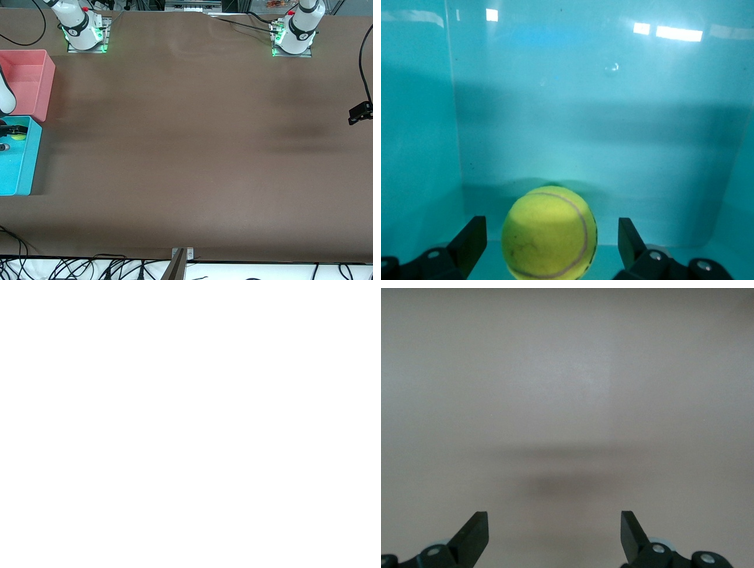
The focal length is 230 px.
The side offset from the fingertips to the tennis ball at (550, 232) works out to one millimetre left.
